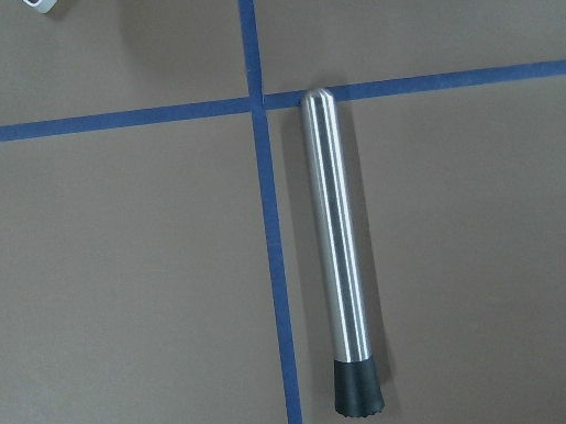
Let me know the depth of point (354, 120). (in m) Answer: It's 0.340 m away.
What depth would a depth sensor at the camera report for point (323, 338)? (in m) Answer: Approximately 0.348 m.
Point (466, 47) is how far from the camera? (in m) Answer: That's 0.339 m.
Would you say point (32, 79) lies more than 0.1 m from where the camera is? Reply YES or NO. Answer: YES
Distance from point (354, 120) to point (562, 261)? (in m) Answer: About 0.170 m, straight-line.
